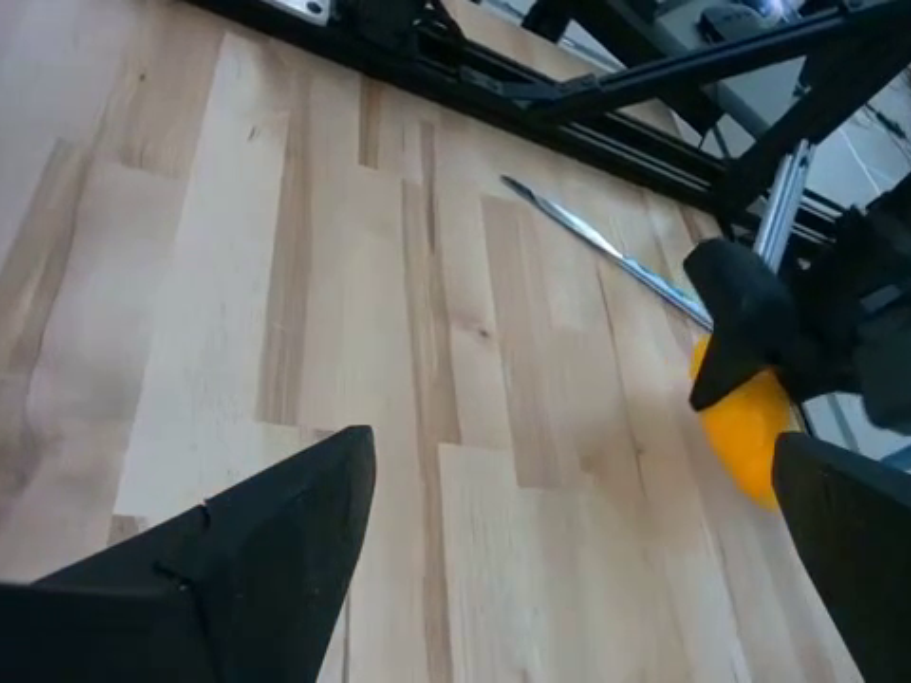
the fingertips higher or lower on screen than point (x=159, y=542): Higher.
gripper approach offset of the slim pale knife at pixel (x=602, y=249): 37 centimeters.
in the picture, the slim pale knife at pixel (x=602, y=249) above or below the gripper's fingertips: Above.
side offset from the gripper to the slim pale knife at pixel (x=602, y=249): Right by 5 centimeters.
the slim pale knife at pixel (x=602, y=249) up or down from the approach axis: Down.
